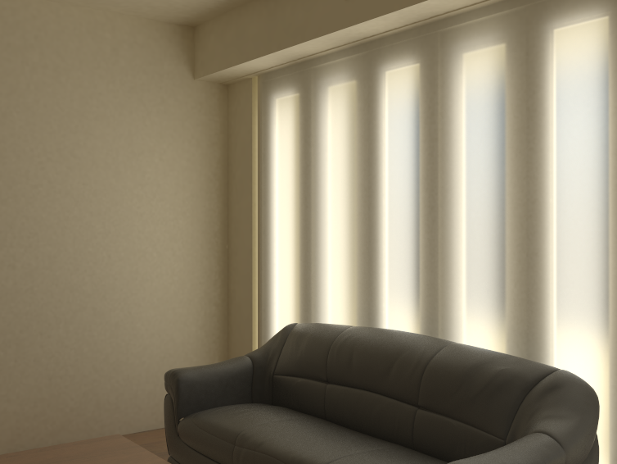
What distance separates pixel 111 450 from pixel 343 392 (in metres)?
1.27

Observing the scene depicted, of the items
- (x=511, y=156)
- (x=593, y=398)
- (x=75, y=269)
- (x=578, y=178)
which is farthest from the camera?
(x=75, y=269)

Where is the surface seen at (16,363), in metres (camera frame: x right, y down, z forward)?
(-1.91, 0.86, 4.67)

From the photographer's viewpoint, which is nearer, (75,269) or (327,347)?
(327,347)

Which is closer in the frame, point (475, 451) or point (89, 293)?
point (475, 451)

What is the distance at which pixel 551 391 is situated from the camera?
10.1 ft

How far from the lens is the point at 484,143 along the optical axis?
371 cm

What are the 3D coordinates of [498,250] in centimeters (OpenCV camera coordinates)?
(94, 9, 364)

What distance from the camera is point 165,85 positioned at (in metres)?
5.33

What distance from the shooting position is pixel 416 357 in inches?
141

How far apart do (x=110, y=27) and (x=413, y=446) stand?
11.4ft

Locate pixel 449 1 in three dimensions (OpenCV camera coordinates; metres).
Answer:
(0.70, -1.15, 3.64)

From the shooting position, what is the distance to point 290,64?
195 inches

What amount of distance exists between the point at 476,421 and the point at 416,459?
0.31m

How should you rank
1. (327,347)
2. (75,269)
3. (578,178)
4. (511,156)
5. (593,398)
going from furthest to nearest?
(75,269) → (327,347) → (511,156) → (578,178) → (593,398)

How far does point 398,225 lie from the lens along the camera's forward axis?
4.18 meters

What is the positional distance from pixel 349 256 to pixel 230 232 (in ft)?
4.68

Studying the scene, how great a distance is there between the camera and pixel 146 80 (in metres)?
5.24

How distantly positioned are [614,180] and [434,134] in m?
1.06

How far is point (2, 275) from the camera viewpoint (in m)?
4.61

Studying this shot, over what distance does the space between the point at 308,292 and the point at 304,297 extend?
5 centimetres

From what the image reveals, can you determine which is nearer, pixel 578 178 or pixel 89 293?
pixel 578 178

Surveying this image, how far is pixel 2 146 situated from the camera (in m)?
4.61
